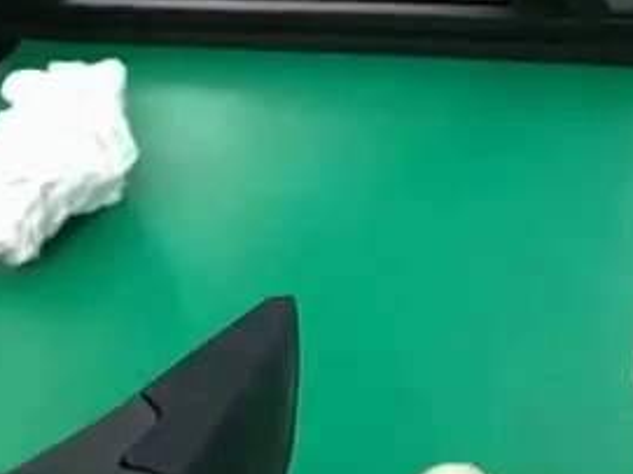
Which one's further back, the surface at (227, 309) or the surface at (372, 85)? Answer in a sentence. The surface at (372, 85) is the more distant one.
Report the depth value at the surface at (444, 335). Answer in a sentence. It's 183mm away.
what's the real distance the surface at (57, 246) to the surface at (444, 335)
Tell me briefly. approx 118mm
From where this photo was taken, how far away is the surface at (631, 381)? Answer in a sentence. Its depth is about 165mm.
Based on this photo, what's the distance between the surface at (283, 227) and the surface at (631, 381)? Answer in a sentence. It comes to 103mm.
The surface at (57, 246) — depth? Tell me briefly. Maybe 230mm.
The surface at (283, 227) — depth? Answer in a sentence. It's 220mm away.
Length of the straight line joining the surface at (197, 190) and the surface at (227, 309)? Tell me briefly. Around 52mm, point to point.
